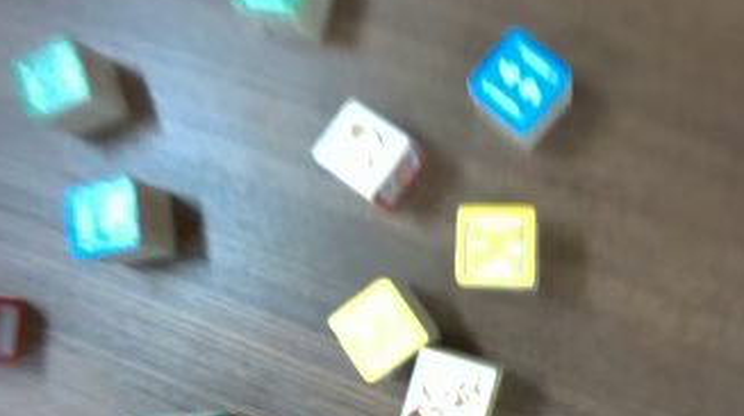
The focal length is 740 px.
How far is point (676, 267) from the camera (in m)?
0.304
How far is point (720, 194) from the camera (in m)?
0.305
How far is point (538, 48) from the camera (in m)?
0.296
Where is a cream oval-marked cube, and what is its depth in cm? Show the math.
Pixel: (451, 394)
Edge pixels: (411, 384), (492, 407)
Size in the image = √((492 − 411)² + (407 − 384)²) = 84 px
True size ≈ 3.2 cm
Distance = focal length × true size / size in the image = 740 × 3.2 / 84 = 28.2 cm
